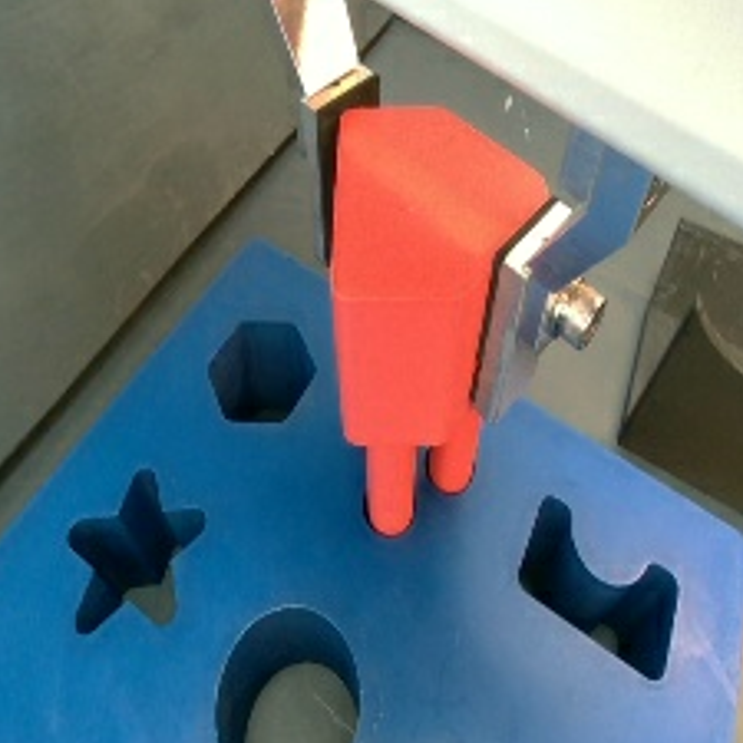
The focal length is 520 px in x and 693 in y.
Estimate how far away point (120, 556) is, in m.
0.20
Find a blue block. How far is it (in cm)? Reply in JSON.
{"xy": [467, 655], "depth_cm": 16.5}
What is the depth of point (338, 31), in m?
0.14
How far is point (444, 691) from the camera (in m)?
0.16
